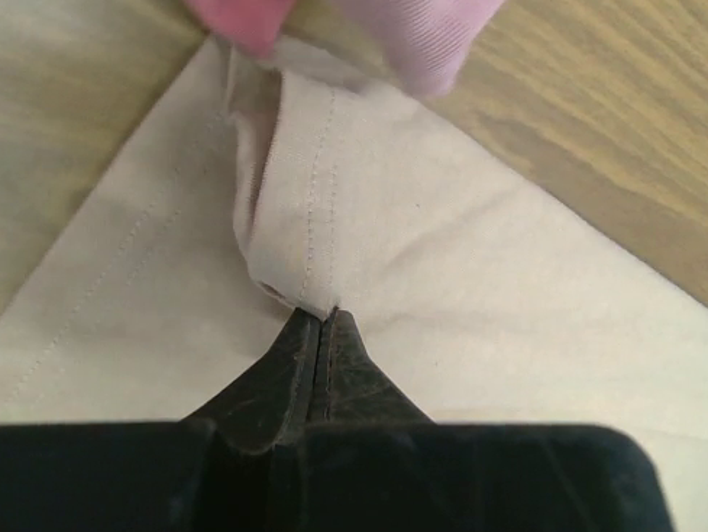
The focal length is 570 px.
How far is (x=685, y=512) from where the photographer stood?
30.4 centimetres

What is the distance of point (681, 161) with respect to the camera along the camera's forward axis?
22.7 centimetres

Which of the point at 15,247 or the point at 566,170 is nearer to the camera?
the point at 15,247

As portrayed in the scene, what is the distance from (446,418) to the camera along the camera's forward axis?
219 millimetres

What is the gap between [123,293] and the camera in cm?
16.2

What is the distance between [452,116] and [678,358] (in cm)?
16.6

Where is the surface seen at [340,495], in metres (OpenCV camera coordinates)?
(-0.001, 0.013, 0.032)

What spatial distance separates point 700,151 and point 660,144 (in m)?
0.023

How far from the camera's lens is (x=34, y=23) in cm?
13.5

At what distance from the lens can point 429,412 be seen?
21.5 centimetres

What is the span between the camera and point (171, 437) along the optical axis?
3.4cm

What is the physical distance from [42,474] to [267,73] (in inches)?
5.55

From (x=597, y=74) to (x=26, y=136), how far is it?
18.3 centimetres

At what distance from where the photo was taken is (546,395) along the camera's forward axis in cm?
23.6

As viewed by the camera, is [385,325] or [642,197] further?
[642,197]

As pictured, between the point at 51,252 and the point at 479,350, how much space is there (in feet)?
0.488

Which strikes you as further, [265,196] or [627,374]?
[627,374]

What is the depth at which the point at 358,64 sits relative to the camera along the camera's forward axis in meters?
0.168

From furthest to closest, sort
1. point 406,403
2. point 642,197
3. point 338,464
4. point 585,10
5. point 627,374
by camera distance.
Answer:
1. point 627,374
2. point 642,197
3. point 585,10
4. point 406,403
5. point 338,464

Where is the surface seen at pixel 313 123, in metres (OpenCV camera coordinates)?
(-0.011, -0.040, 0.158)

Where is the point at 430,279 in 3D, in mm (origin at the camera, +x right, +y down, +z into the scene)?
(27, 4, 197)

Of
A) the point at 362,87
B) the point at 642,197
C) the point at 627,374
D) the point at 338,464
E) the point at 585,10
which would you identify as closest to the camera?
the point at 338,464

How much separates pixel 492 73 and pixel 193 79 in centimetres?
9.6
